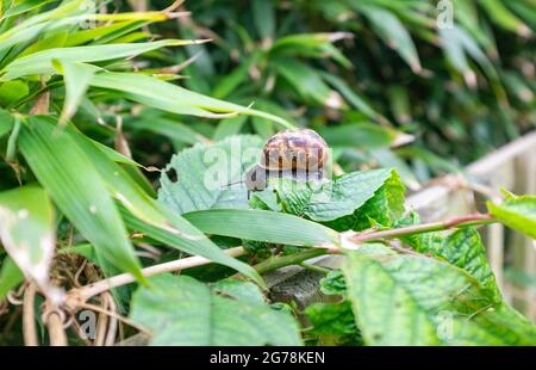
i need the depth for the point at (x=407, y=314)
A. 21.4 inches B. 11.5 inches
A.
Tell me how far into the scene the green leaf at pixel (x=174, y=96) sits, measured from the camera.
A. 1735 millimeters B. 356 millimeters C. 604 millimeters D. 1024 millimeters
C.
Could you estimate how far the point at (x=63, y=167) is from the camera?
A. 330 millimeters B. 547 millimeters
B.
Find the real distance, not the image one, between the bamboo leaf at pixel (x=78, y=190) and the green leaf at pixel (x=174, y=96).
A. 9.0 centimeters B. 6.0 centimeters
A.
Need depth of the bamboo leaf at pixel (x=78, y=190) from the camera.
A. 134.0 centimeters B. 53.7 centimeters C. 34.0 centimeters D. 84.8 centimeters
B.
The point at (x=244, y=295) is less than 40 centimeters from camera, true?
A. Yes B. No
B.
